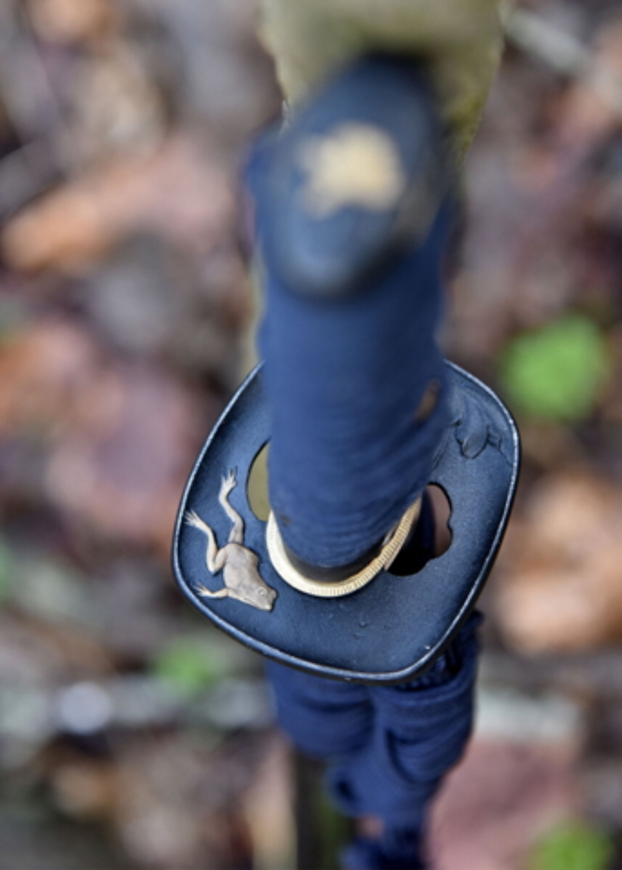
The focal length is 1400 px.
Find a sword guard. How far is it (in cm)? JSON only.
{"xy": [387, 602], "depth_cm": 30.8}
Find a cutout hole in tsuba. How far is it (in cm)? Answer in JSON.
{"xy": [414, 544], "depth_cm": 32.0}
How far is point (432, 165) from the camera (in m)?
0.227
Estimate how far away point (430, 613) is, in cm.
30.4
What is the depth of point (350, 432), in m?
0.250
